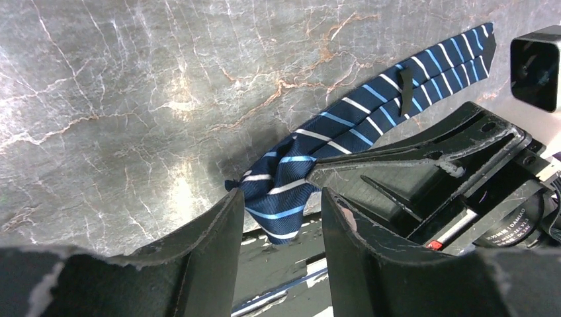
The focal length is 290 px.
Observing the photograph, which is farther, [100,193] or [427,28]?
[427,28]

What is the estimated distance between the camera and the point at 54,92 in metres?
0.128

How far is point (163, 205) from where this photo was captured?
17.3 cm

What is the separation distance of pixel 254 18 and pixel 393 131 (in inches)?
7.56

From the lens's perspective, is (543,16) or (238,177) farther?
(543,16)

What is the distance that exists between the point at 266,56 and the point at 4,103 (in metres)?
0.134

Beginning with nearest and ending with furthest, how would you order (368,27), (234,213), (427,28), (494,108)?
(234,213), (368,27), (427,28), (494,108)

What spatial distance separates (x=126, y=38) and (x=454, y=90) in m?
0.363

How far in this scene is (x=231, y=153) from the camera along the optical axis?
0.192 meters

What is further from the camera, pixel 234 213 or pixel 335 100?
pixel 335 100

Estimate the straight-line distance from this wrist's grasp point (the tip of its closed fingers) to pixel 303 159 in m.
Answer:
0.046

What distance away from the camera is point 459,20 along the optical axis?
323mm

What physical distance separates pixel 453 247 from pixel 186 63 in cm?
19.5

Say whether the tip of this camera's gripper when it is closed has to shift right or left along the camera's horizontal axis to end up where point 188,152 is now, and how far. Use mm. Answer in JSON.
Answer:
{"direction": "left", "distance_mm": 57}

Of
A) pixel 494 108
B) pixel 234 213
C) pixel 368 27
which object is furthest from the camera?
pixel 494 108

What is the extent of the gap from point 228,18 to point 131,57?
0.059 meters

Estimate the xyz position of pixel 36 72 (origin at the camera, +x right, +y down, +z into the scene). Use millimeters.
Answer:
(-108, -38, 123)

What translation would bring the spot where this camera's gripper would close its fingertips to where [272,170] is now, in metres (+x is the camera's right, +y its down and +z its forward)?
(-0.006, -0.011, 0.032)

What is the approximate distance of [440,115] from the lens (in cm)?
35.6

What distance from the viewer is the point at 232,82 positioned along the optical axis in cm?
17.8

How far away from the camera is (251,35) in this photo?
0.583ft

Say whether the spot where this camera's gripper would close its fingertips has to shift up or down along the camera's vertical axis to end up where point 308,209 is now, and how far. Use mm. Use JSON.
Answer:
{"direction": "down", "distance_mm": 26}

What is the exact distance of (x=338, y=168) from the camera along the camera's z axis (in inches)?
7.44

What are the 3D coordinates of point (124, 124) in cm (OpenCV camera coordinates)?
(-8.4, -1.8, 14.9)

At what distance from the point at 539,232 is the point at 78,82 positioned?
0.896ft

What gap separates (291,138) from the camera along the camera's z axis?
0.205 m

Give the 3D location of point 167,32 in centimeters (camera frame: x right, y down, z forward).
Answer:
(-6.2, -6.7, 14.9)
